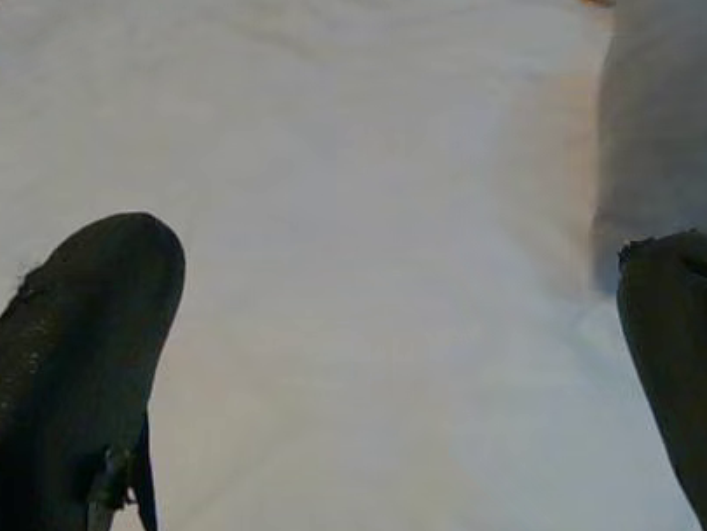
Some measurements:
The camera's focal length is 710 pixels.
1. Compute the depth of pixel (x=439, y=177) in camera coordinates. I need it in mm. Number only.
480
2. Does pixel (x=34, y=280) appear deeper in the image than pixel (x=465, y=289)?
no
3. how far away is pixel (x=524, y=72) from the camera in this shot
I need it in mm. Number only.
577
